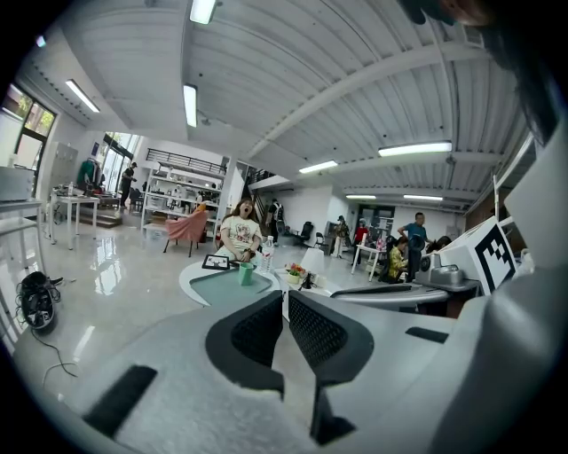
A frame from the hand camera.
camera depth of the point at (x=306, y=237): 5.21 metres
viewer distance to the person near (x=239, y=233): 1.39 metres
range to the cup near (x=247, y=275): 0.56 metres
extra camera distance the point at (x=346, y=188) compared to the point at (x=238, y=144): 1.65 metres
